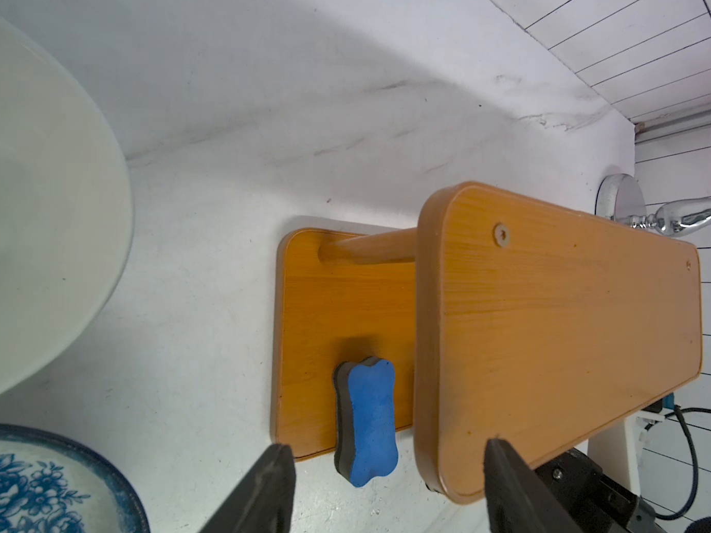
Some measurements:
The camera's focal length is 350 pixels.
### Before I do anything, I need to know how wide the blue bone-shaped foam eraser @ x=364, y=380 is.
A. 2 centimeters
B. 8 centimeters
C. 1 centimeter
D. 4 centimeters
D

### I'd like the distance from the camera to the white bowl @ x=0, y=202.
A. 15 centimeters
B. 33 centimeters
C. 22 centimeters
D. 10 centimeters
A

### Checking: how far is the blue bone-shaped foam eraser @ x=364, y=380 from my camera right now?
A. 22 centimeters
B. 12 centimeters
A

